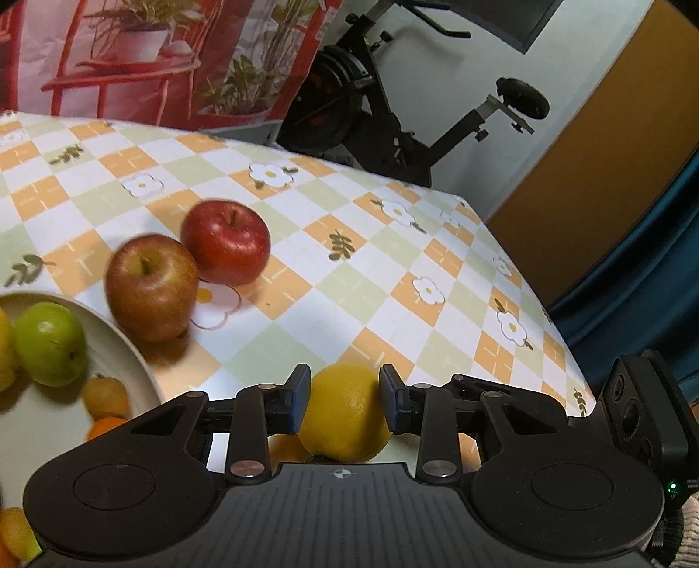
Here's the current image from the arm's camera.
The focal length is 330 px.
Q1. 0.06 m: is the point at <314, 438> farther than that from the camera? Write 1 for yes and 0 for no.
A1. 1

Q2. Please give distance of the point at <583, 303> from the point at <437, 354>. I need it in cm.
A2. ~77 cm.

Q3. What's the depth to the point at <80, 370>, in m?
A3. ~0.14 m.

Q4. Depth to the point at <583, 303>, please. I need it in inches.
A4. ~30 in.

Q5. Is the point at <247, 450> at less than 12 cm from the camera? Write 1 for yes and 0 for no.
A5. 1

